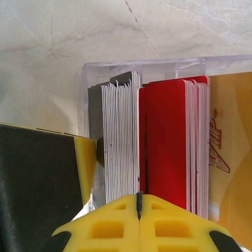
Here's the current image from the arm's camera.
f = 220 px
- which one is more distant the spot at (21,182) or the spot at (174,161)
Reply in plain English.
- Probably the spot at (174,161).
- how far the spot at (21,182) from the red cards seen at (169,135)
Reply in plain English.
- Best guess: 2.8 in.
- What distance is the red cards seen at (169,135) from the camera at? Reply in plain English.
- Approximately 4.5 in.
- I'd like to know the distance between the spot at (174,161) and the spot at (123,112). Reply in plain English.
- Close to 1.5 in.
